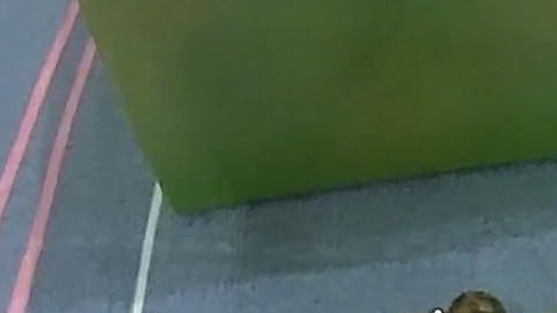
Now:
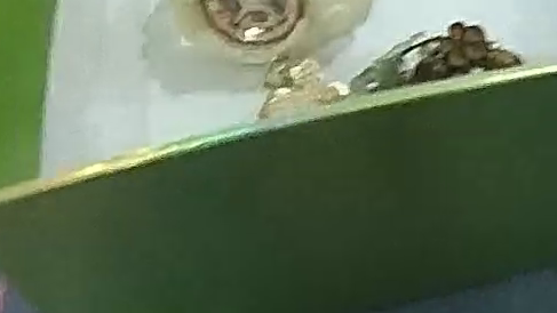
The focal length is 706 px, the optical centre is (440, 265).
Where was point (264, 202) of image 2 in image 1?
[394, 9]
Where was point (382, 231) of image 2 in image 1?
[489, 69]
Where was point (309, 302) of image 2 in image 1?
[398, 151]
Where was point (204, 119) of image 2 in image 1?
hidden
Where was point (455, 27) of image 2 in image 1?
out of view
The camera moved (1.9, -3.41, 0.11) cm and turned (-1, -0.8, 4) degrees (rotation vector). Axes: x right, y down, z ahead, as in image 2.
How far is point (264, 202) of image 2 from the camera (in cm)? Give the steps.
Same point in image 1: (394, 9)
Lens distortion: too large to triangulate
Depth by eye ≈ 11.0 cm
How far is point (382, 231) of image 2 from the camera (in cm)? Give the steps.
Same point in image 1: (489, 69)
Lens distortion: too large to triangulate
Depth by eye ≈ 12.9 cm
